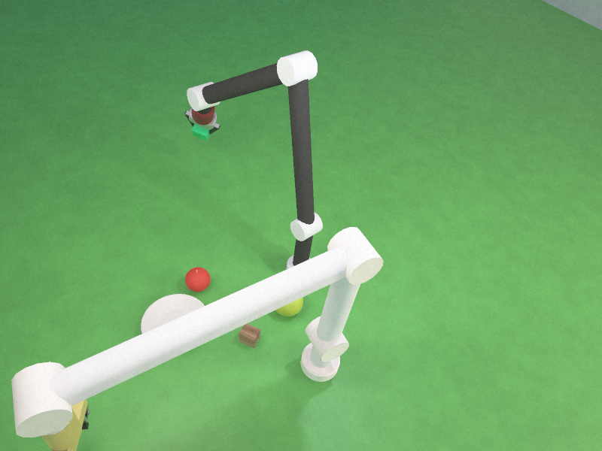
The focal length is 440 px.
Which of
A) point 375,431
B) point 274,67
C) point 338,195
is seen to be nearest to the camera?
point 274,67

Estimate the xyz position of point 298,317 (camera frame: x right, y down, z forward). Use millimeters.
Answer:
(-7, 247, 1188)

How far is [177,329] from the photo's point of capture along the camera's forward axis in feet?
2.273

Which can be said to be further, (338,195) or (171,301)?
(338,195)

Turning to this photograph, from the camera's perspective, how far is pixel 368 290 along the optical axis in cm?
127.4

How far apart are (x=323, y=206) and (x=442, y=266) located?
1.406 ft

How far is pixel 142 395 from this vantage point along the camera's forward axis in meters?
1.005

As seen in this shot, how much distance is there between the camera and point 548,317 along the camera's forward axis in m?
1.274

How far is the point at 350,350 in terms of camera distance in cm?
113.6

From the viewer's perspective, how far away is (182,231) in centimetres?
135.5

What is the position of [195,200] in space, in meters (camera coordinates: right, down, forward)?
(-0.347, -0.083, 1.456)

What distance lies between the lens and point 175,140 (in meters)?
1.667

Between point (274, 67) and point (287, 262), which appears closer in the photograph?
point (274, 67)

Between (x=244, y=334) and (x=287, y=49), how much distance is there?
1679mm

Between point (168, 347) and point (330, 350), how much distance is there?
1.312 feet

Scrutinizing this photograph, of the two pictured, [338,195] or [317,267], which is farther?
[338,195]

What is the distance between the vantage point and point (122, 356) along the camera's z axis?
66.7 centimetres

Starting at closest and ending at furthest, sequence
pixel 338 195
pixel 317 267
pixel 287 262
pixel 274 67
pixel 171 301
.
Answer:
pixel 317 267 → pixel 274 67 → pixel 171 301 → pixel 287 262 → pixel 338 195

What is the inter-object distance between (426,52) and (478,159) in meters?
0.957

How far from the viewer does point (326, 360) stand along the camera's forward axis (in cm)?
99.5

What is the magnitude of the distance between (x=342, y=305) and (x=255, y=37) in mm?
1899

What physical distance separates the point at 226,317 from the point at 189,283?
49.6 cm

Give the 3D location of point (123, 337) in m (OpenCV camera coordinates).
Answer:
(-0.438, 0.278, 1.096)
